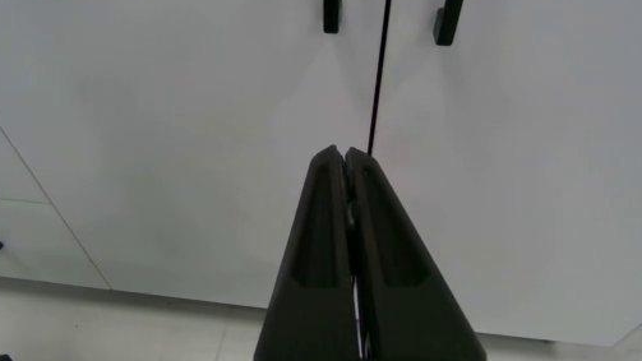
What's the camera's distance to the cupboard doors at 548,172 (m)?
Roughly 0.372 meters.
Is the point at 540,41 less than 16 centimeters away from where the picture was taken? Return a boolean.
False
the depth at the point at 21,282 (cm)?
Roughly 77.9 centimeters.
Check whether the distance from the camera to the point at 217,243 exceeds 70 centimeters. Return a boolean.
False
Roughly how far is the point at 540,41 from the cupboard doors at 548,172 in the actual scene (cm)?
Roughly 13.8 centimeters.
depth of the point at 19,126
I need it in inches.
Roughly 15.9 inches.
